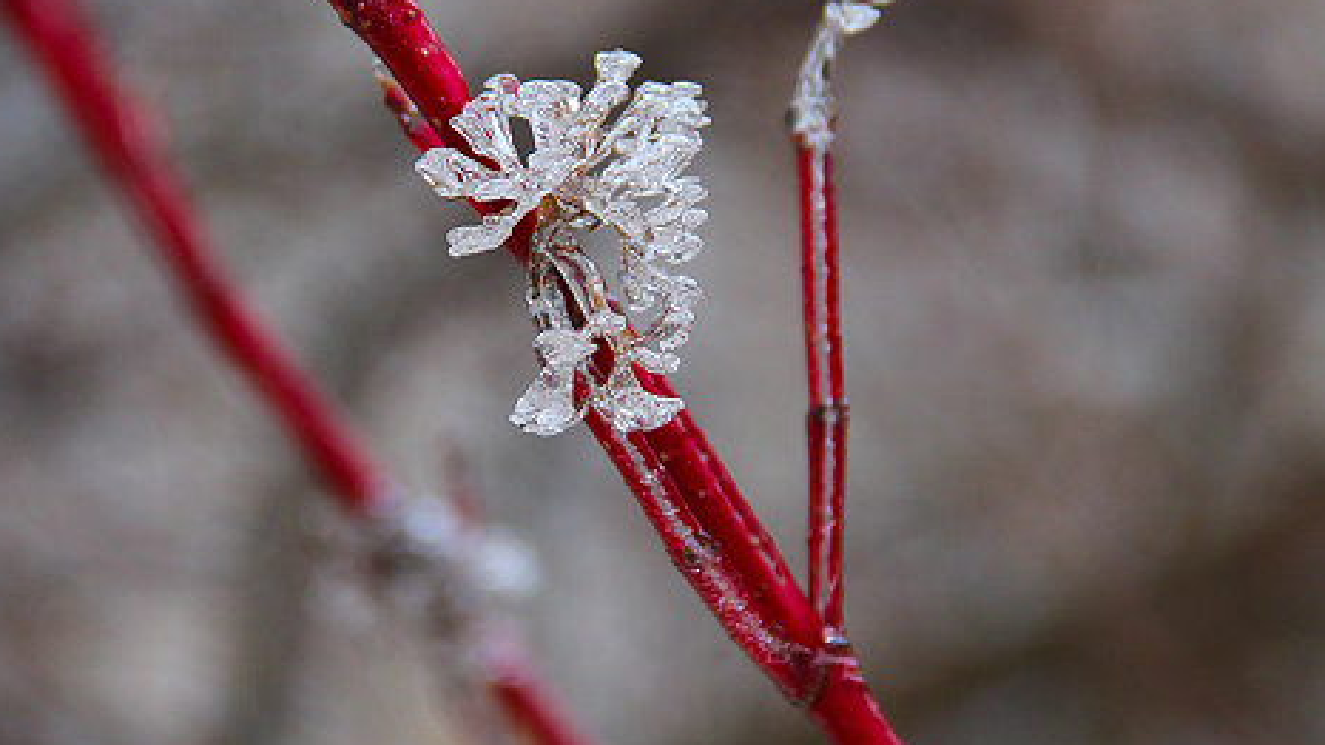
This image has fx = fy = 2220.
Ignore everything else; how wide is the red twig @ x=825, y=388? roughly 0.1 in
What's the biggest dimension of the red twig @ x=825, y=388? roughly 1.7 in
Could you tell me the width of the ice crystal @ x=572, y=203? roughly 0.8 in
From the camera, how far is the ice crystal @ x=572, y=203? roughly 6.9 in
